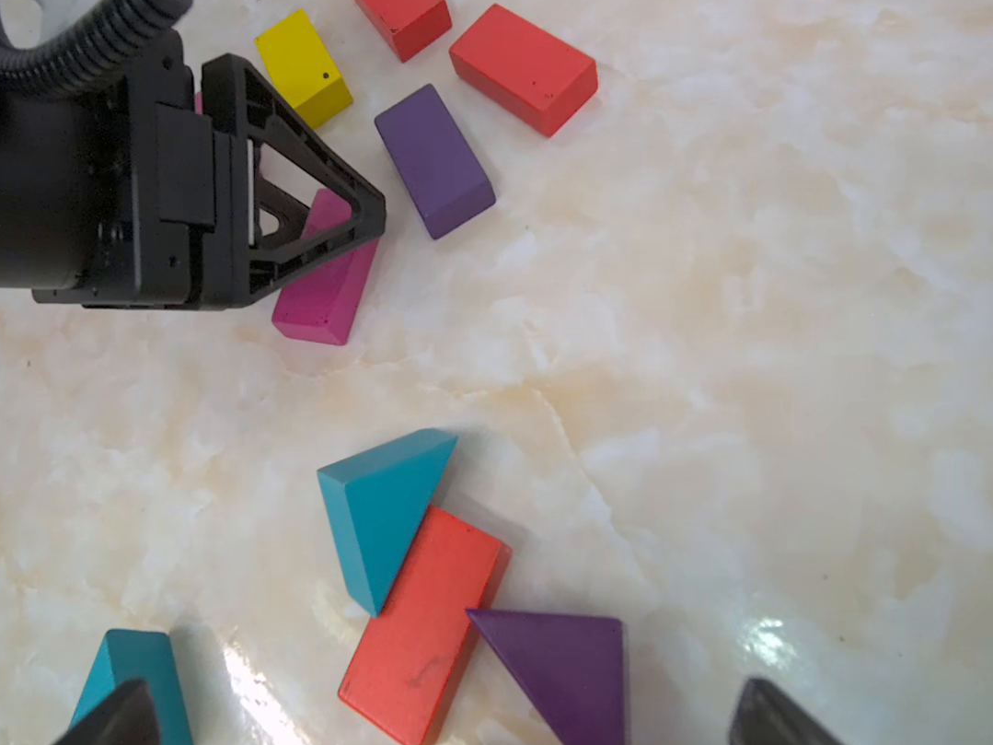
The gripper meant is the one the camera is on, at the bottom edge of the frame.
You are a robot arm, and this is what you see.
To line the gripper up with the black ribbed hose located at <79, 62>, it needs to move 0.076 m to the left.
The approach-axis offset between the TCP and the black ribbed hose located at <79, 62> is 0.078 m.
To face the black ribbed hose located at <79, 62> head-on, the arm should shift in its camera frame up.
